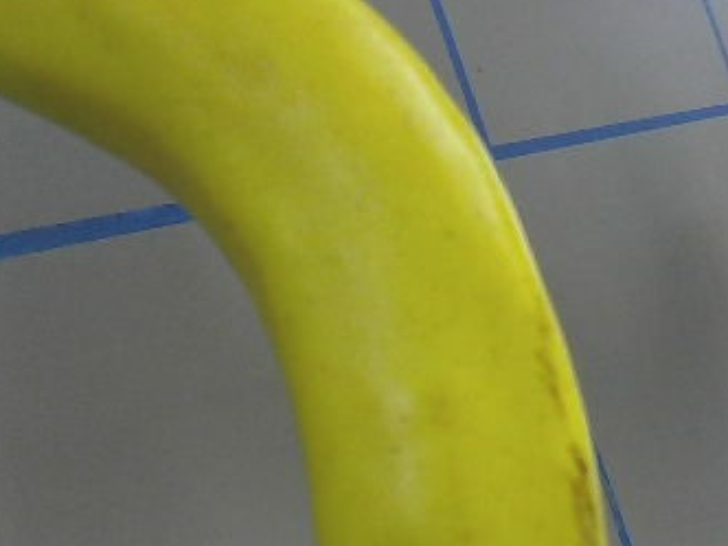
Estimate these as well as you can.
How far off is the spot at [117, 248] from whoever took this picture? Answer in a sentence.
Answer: The camera sees the spot at [117, 248] at a depth of 45.6 cm.
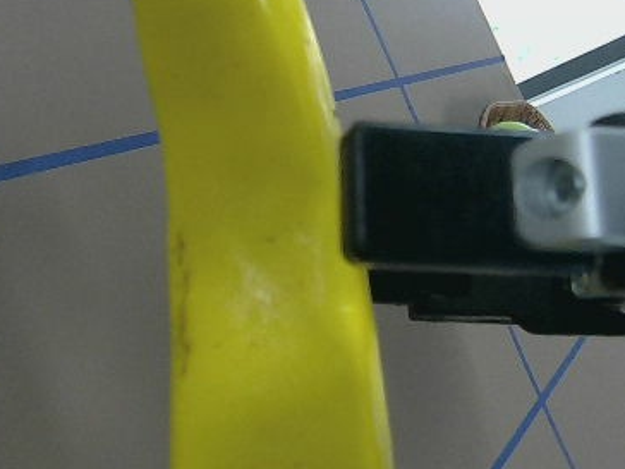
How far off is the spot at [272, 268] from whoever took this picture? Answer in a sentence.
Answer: The camera sees the spot at [272, 268] at a depth of 14.9 cm.
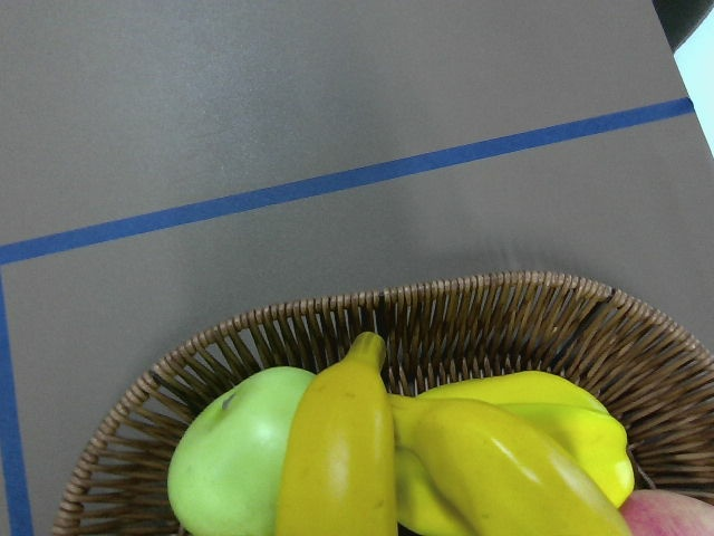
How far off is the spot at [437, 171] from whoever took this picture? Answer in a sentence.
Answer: The camera sees the spot at [437, 171] at a depth of 28.8 cm.
